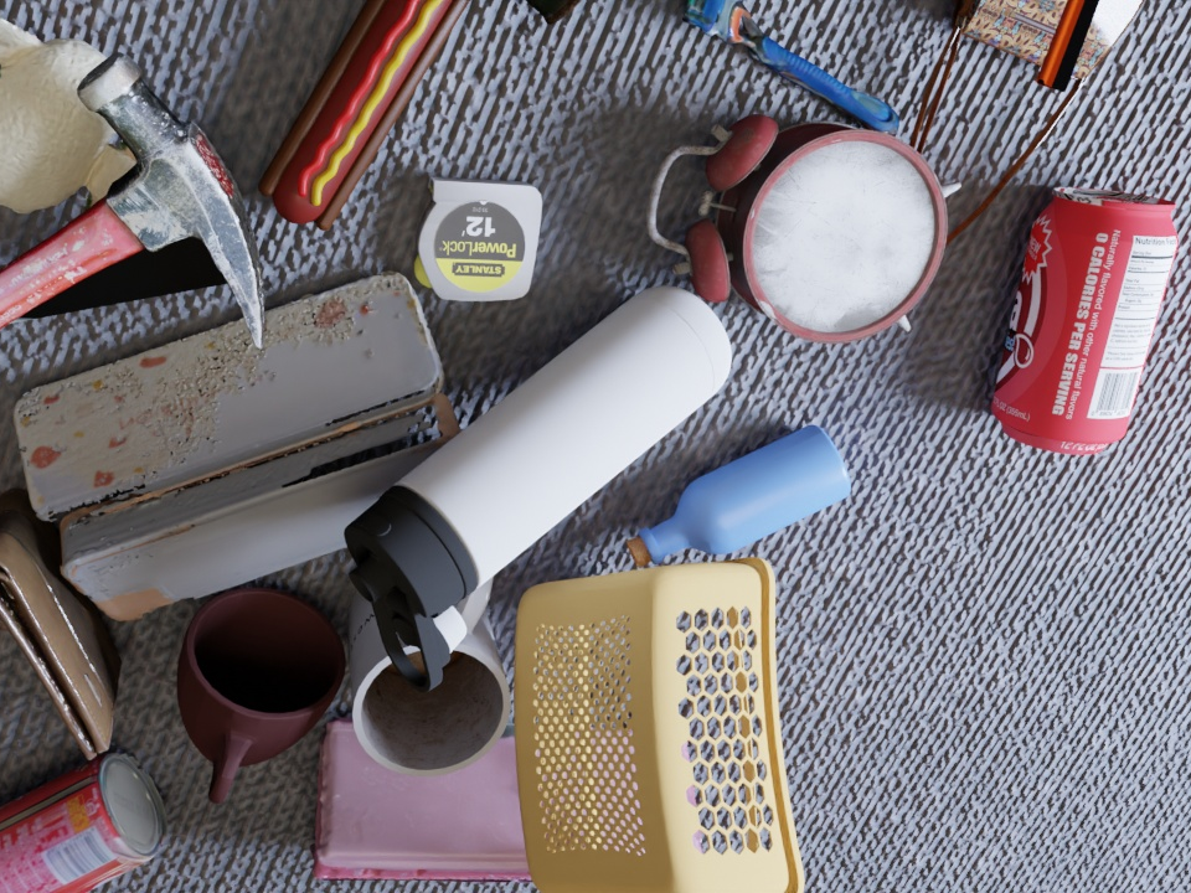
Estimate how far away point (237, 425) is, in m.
0.558
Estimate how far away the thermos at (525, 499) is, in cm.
58.1
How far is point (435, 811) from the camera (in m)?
0.664
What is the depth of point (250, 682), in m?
0.584
